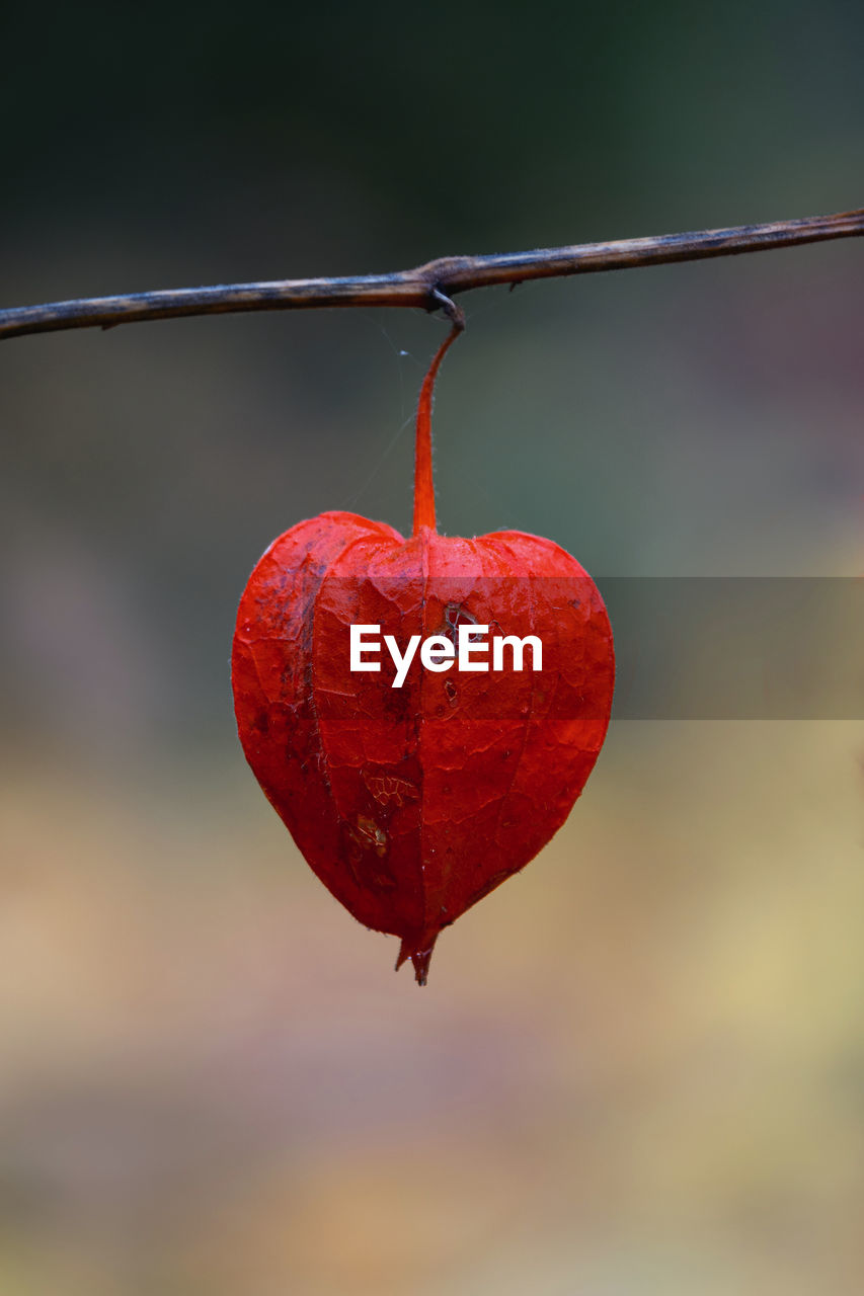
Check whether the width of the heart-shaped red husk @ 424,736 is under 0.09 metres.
Yes.
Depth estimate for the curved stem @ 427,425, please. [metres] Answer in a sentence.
The camera is separated from the curved stem @ 427,425 by 0.178 metres.
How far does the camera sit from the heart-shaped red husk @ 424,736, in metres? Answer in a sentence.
The range from the camera to the heart-shaped red husk @ 424,736 is 0.173 metres.
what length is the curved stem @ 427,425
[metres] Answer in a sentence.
At full length, the curved stem @ 427,425 measures close to 0.029 metres.
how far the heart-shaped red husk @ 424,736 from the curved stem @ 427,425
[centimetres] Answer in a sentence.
The segment joining the heart-shaped red husk @ 424,736 and the curved stem @ 427,425 has a length of 3.7 centimetres.
